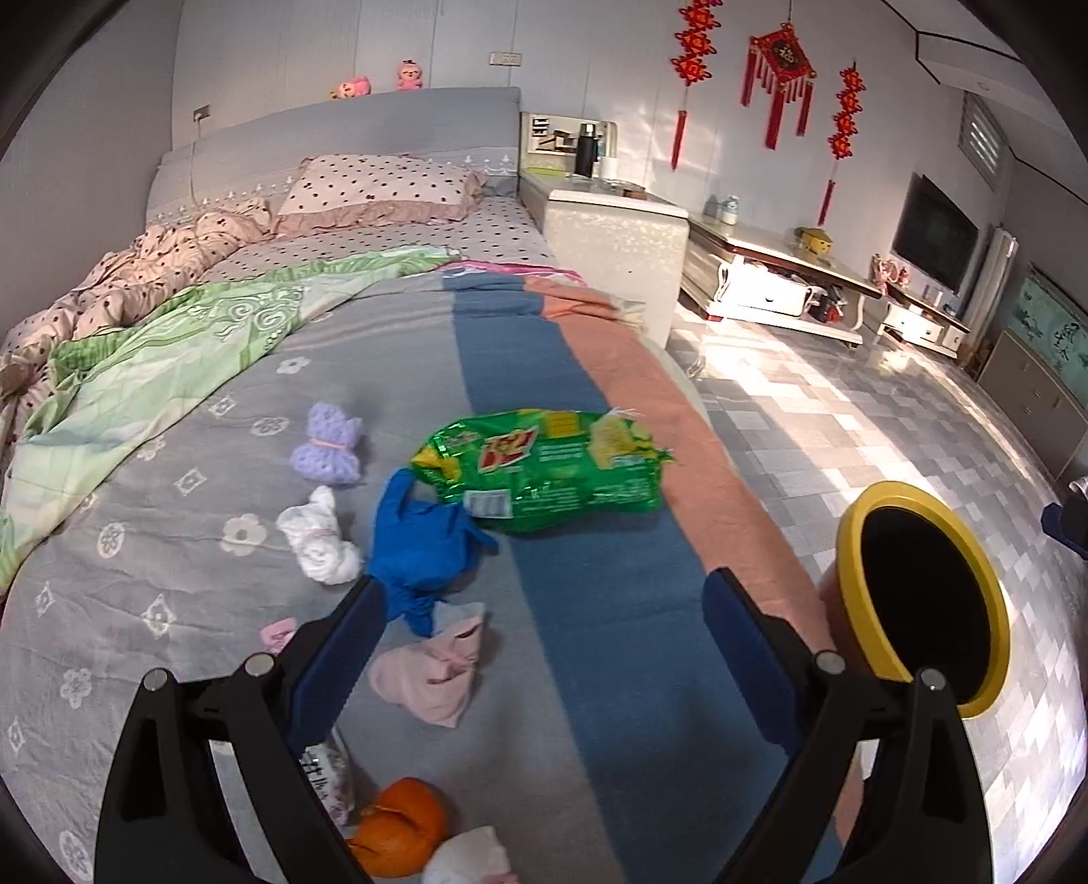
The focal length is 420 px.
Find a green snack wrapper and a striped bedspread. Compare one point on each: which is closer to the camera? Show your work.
Green snack wrapper: pixel (545, 468), depth ≈ 27.7 cm
Striped bedspread: pixel (599, 714), depth ≈ 20.8 cm
Depths: 20.8 < 27.7
Closer: striped bedspread
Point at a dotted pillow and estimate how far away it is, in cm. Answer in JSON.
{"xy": [380, 186], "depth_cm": 119.2}
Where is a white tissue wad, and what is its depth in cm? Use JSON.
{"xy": [320, 537], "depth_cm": 26.3}
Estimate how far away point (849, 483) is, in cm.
115.4
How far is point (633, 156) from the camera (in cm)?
180.7
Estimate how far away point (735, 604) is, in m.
0.092
